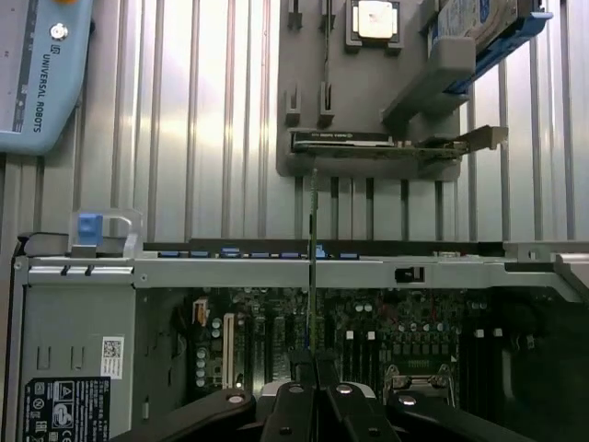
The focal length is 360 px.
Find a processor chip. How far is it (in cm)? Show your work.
Pixel: (377, 16)
Opposite edges: (357, 19), (397, 19)
Span in pixels = 397 - 357 = 40 px
Real span ≈ 4.5 cm
Distance = focal length * real span / span in pixels = 360 * 4.5 / 40 = 40.5 cm
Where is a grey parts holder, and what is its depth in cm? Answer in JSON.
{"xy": [361, 91], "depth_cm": 40.4}
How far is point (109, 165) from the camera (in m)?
0.389
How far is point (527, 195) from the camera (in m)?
0.418
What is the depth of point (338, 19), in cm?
40.6
